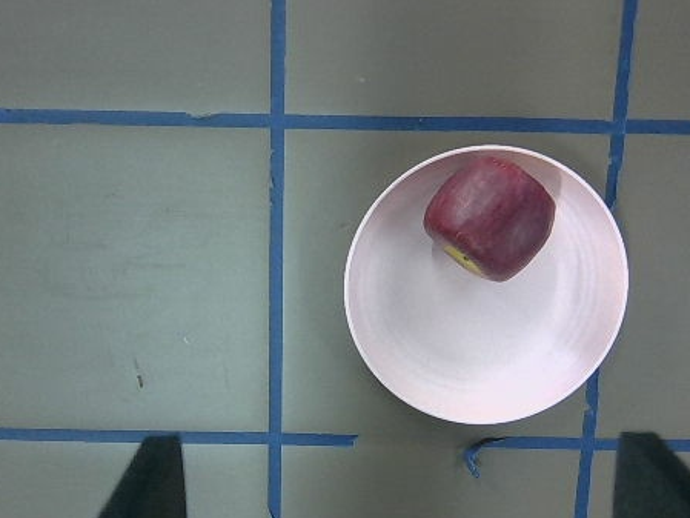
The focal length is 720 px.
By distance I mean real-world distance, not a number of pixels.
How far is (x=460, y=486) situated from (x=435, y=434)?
0.156ft

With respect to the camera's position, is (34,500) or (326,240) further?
(34,500)

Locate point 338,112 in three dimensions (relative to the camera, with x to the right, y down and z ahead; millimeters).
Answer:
(-4, -101, 499)

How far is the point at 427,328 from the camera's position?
52.0cm

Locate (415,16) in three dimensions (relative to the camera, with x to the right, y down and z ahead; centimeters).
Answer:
(4.8, -16.3, 48.8)

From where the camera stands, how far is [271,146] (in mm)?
503

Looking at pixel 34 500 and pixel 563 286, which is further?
pixel 34 500

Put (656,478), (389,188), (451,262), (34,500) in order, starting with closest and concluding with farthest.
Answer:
(656,478), (389,188), (451,262), (34,500)

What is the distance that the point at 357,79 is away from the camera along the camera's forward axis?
0.495 metres

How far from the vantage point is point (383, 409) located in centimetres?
53.7

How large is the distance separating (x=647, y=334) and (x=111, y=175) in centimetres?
40.3

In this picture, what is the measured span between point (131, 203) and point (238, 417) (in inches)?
6.92

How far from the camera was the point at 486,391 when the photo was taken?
522 mm

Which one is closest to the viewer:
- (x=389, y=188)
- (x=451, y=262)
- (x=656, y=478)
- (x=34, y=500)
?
(x=656, y=478)

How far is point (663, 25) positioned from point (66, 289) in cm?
45.5

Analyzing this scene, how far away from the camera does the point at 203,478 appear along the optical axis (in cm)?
54.7

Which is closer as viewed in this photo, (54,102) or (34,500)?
(54,102)

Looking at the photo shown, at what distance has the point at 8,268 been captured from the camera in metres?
0.518

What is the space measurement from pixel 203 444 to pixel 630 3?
1.432ft

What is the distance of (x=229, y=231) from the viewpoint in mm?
514

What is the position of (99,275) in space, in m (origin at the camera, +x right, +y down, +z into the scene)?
(-0.177, 0.012, 0.519)

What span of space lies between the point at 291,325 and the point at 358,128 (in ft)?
0.490

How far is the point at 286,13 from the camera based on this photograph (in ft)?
1.602
